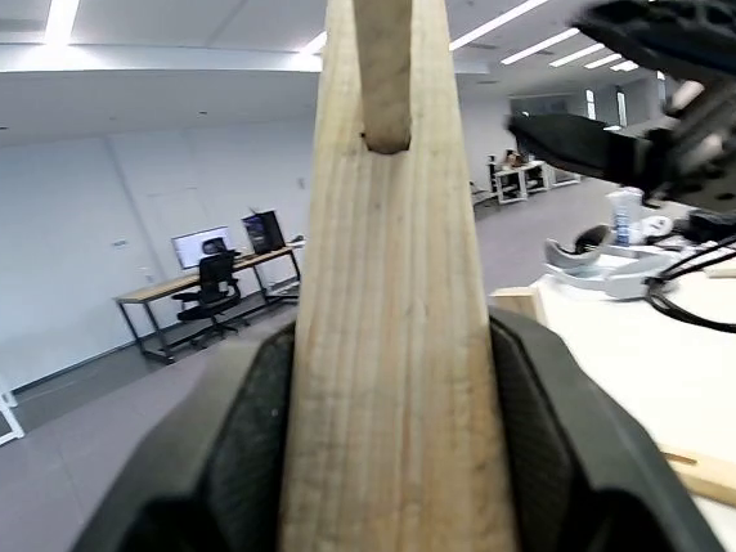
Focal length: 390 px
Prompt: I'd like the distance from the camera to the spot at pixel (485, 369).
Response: 0.075 metres

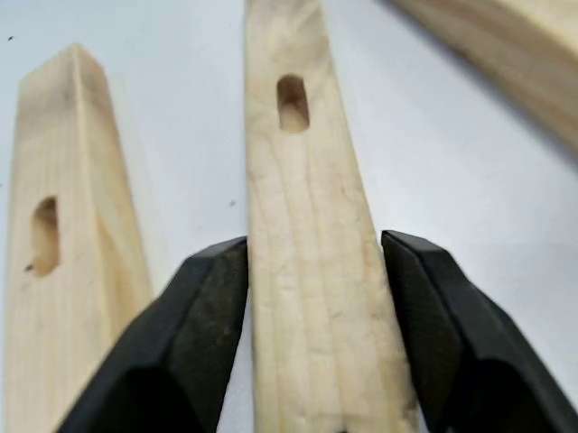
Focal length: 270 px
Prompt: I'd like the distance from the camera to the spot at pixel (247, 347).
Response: 0.087 metres

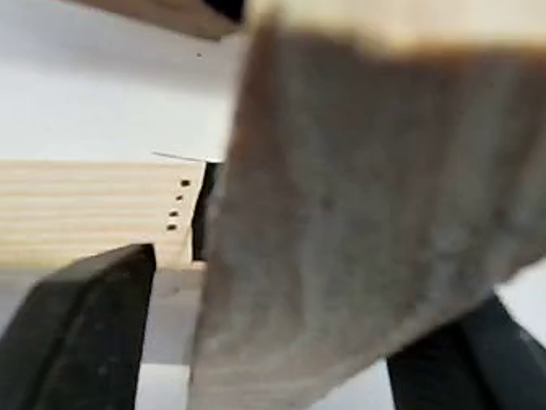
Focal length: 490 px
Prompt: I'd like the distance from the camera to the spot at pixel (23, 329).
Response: 0.062 metres

